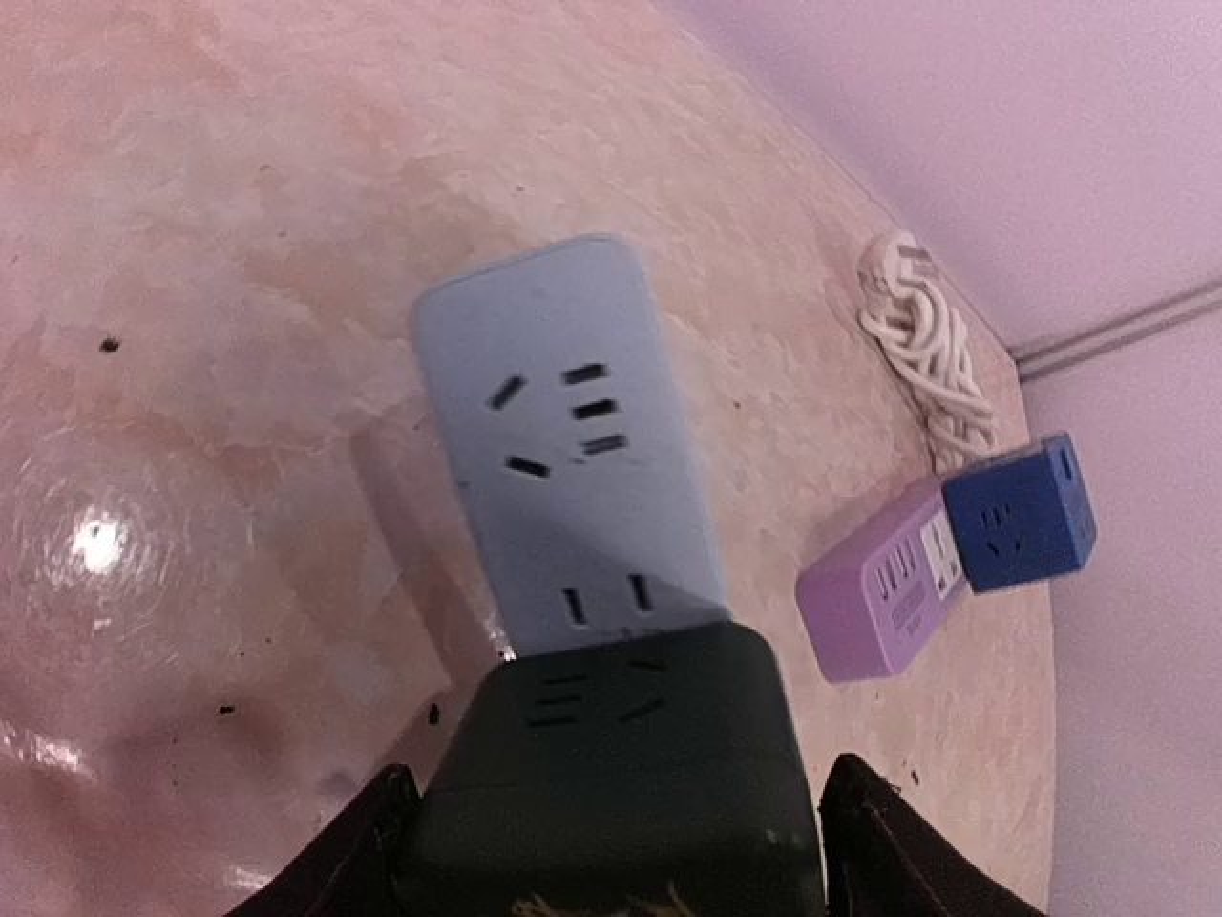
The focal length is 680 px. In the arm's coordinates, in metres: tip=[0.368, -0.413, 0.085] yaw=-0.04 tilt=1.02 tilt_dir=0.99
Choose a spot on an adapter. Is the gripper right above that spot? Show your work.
Adapter: pixel (881, 591)
Going straight down, the gripper lands at: (621, 793)
Error right in the image ~ 0.164 m
Error up in the image ~ 0.052 m
Image right, in the arm's axes = (cos(yaw), sin(yaw)) = (cos(-0.04), sin(-0.04)) = (0.999, -0.040)
Image up, in the arm's axes = (-sin(yaw), cos(yaw)) = (0.040, 0.999)
Move = error right * image right + error up * image up = 0.164 * (0.999, -0.040) + 0.052 * (0.040, 0.999) = (0.166, 0.045) m
New position = tip + move = (0.368, -0.413) + (0.166, 0.045) = (0.534, -0.368) m
Distance to move = sqrt(0.166**2 + 0.045**2) = 0.172 m
Lined up (within 0.02 m)? 0.172 >= 0.02, so no
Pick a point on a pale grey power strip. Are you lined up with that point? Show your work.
Pale grey power strip: pixel (541, 352)
Going straight down, the gripper lands at: (621, 793)
Error right in the image ~ -0.012 m
Error up in the image ~ 0.073 m
Image right, in the arm's axes = (cos(yaw), sin(yaw)) = (cos(-0.04), sin(-0.04)) = (0.999, -0.040)
Image up, in the arm's axes = (-sin(yaw), cos(yaw)) = (0.040, 0.999)
Move = error right * image right + error up * image up = -0.012 * (0.999, -0.040) + 0.073 * (0.040, 0.999) = (-0.009, 0.073) m
New position = tip + move = (0.368, -0.413) + (-0.009, 0.073) = (0.359, -0.340) m
Distance to move = sqrt((-0.009)**2 + 0.073**2) = 0.074 m
Lined up (within 0.02 m)? 0.074 >= 0.02, so no
